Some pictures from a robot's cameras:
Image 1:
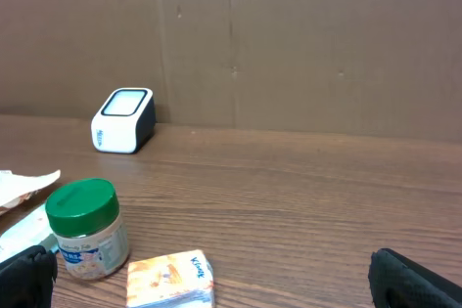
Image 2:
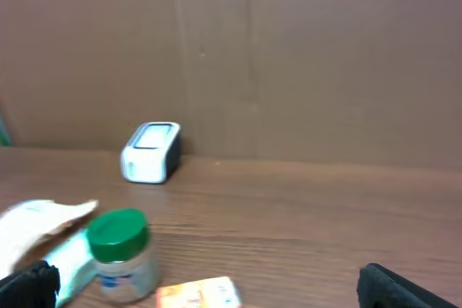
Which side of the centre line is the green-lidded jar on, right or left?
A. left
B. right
A
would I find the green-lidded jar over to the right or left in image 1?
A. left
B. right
A
